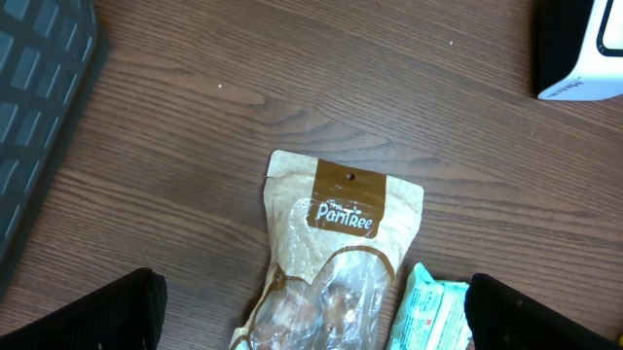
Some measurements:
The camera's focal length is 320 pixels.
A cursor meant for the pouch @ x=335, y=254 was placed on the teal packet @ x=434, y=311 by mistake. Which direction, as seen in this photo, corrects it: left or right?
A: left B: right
A
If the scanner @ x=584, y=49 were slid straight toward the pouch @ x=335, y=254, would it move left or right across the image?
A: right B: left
B
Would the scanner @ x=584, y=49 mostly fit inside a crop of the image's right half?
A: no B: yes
B
